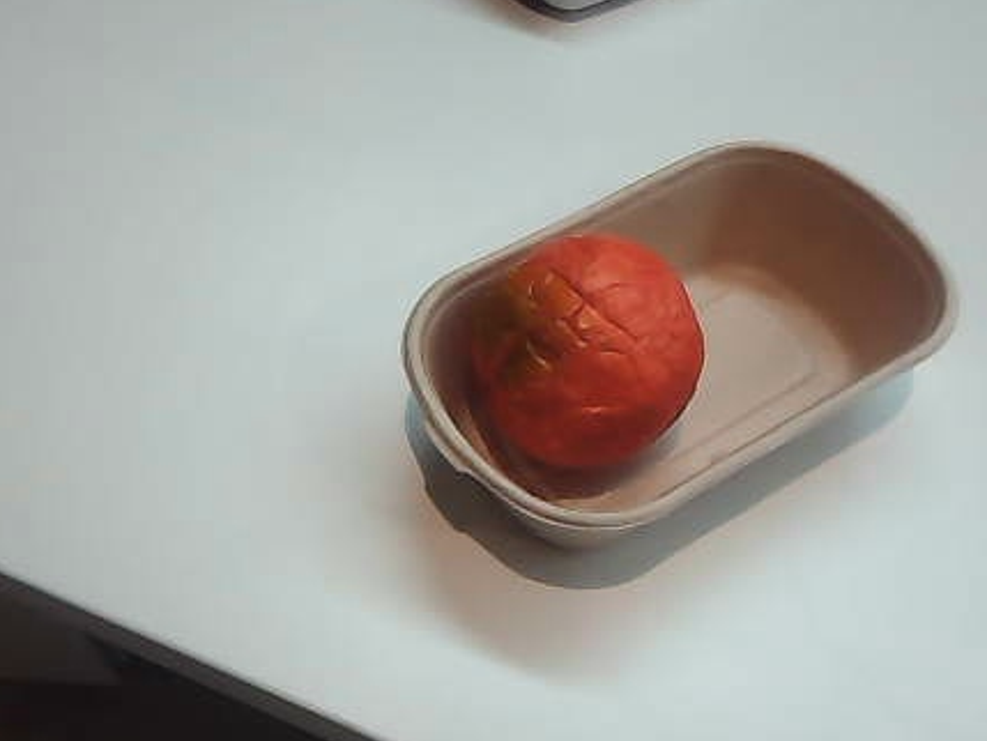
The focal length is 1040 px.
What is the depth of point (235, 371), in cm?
38.3
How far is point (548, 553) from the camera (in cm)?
34.9
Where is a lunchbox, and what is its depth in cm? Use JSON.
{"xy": [857, 235], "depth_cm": 38.5}
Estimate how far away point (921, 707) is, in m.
0.326
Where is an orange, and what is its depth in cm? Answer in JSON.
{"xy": [587, 350], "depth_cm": 31.0}
